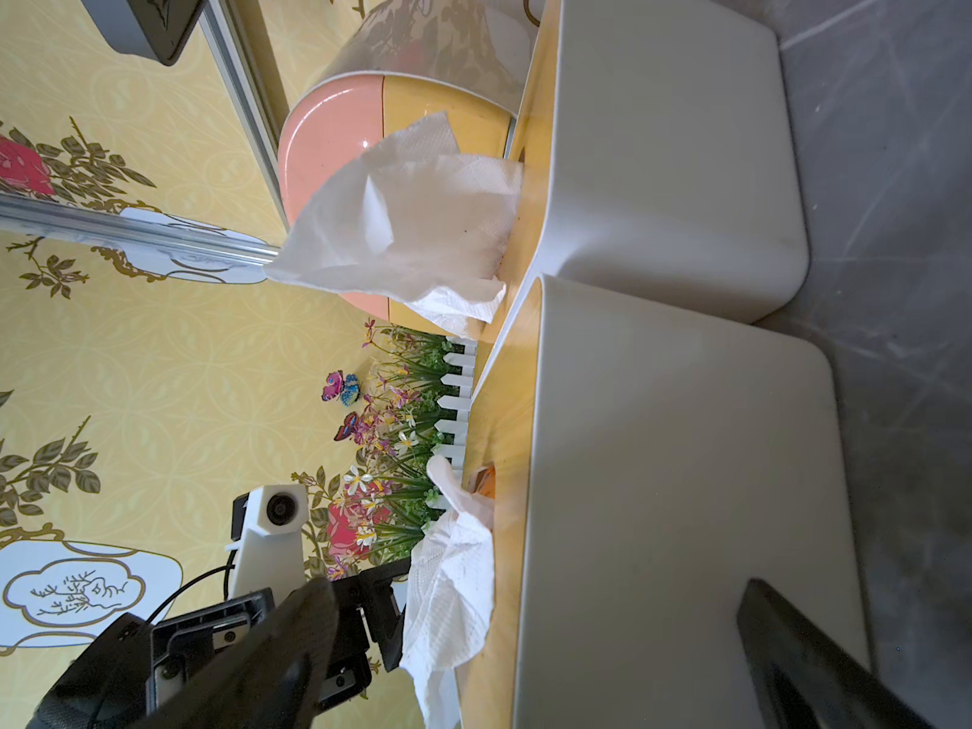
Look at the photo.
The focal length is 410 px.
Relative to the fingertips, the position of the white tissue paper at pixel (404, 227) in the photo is higher.
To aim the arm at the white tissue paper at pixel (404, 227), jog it 5.2 centimetres to the left and 6.0 centimetres up.
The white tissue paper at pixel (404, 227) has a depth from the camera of 16.5 centimetres.
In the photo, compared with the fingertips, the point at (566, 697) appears lower.
